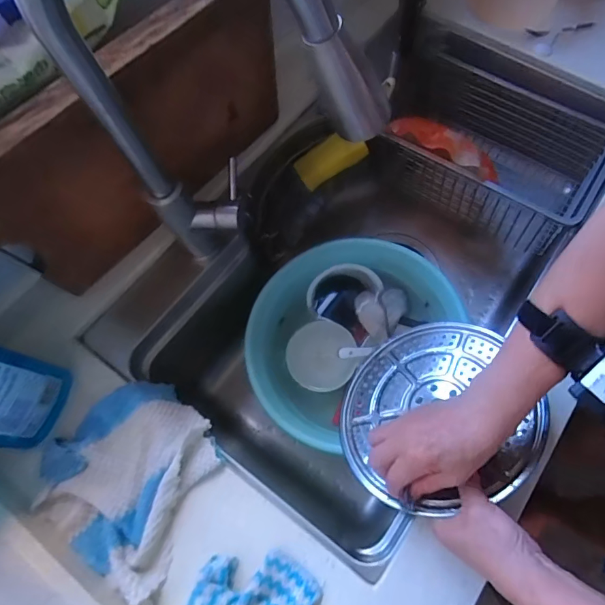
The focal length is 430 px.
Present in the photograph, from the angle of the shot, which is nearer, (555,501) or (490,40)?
(490,40)

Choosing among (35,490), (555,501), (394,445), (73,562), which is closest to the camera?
(394,445)

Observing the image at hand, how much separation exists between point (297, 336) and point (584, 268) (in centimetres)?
44.8

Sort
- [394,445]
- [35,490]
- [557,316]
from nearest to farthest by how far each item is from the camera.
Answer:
[557,316] → [394,445] → [35,490]

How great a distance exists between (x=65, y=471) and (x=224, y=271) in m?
0.292

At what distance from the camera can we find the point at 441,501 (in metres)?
0.417

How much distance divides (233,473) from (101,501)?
0.130 m

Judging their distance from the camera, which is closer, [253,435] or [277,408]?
[277,408]

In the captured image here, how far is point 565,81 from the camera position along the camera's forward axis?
2.152 ft

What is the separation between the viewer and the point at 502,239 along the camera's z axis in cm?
74.0

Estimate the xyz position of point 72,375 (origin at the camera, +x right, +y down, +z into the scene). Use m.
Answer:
(-0.260, 0.084, 0.558)

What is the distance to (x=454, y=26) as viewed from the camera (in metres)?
0.718

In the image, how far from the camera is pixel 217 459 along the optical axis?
0.488m

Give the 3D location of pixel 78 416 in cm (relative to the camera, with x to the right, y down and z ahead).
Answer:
(-24.2, 12.6, 53.6)

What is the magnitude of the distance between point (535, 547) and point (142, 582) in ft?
1.204

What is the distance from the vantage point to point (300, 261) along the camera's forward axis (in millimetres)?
686

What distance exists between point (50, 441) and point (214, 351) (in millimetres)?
316

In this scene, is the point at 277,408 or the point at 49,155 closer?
the point at 49,155

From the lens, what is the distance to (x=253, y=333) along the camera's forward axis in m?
0.672

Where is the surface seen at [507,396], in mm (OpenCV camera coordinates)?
(180, 81, 355)

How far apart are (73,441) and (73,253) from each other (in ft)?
0.660

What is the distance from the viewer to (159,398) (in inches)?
21.36

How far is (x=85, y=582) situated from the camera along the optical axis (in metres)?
0.451
